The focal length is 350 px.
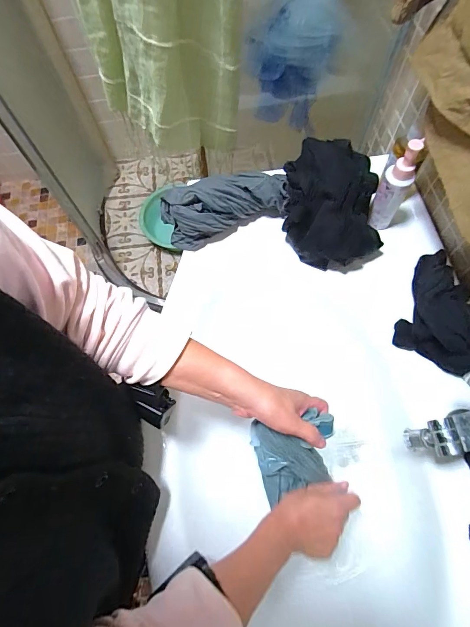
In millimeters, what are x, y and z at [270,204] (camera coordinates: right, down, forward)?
(58, -179, 574)

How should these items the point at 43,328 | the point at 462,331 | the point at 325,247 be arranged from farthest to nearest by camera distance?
1. the point at 325,247
2. the point at 462,331
3. the point at 43,328

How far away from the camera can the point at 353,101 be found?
2.449 ft

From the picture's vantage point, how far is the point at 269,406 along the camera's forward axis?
0.39 m

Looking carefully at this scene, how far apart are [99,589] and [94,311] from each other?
0.24 m

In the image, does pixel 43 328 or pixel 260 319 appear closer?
pixel 43 328

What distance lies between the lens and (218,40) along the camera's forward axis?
50.0 centimetres

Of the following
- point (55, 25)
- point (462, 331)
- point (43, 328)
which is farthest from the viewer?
point (55, 25)

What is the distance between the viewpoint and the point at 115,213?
69.82 inches

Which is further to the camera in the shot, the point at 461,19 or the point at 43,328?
the point at 461,19

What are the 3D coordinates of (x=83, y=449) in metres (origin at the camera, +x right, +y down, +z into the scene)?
(-0.124, 0.112, 0.285)

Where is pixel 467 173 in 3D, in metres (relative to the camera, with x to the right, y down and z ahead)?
(0.275, -0.166, 0.412)

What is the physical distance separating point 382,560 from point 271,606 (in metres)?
0.17

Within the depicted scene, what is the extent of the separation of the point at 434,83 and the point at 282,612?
70.4 centimetres

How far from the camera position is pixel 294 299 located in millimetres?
611

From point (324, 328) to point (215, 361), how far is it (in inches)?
11.63

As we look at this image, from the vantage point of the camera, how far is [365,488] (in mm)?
576

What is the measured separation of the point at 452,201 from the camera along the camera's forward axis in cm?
42.2

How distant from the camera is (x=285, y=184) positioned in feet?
1.82

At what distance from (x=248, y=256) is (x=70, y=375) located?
15.43 inches

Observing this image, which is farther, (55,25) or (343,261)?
(55,25)

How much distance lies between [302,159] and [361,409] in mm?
432

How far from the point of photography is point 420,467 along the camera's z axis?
561mm
